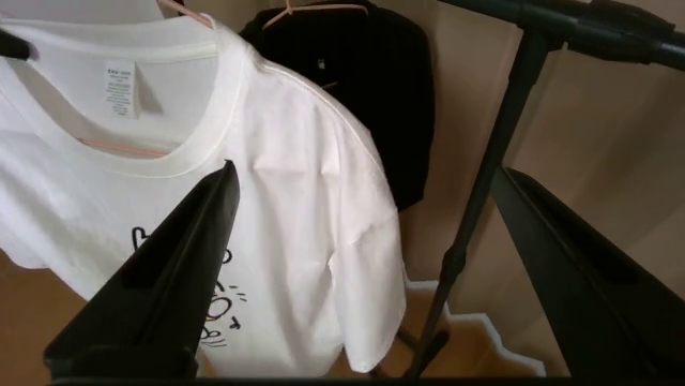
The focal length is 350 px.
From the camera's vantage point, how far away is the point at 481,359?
1.185 meters

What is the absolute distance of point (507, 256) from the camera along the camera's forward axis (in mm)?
930

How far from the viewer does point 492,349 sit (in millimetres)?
1205

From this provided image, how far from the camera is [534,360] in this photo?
1.160 m

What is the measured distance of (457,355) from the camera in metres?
1.199

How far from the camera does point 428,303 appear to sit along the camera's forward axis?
4.242ft

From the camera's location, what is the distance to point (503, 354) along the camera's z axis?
1.191 m
